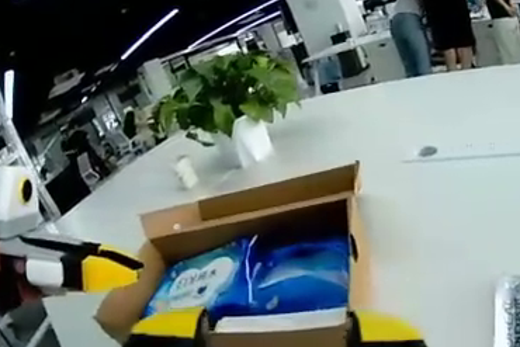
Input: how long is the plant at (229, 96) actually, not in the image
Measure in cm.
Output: 38.7 centimeters
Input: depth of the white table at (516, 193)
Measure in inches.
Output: 11.6 inches
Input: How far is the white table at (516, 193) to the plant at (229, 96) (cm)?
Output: 60.0 centimeters
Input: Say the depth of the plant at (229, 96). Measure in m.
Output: 0.666 meters
